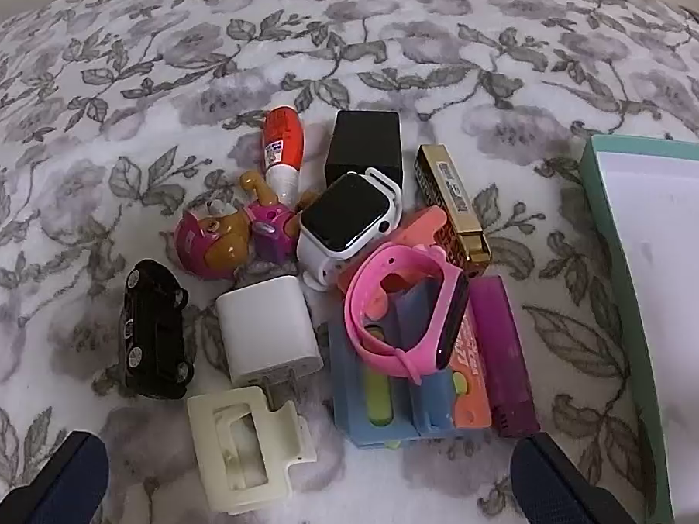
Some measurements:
Q: Along its longest axis, how long is the smartwatch at pixel 354,213?
A: 5.9 cm
Q: Depth to the black toy car, please.
A: 21.6 cm
